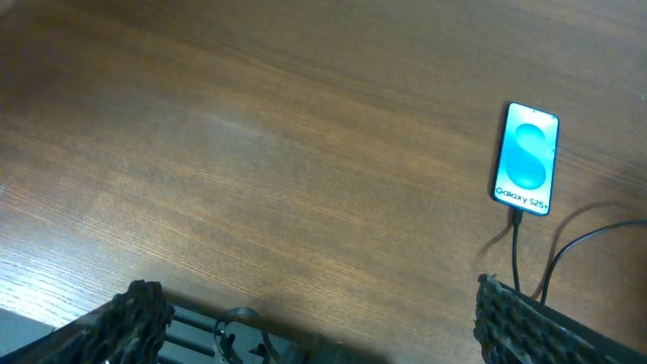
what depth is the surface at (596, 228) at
around 16.8 in
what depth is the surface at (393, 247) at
around 15.5 in
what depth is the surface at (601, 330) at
around 15.1 in
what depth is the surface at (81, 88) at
around 16.6 in
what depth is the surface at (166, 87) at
around 17.1 in
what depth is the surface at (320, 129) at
around 17.1 in
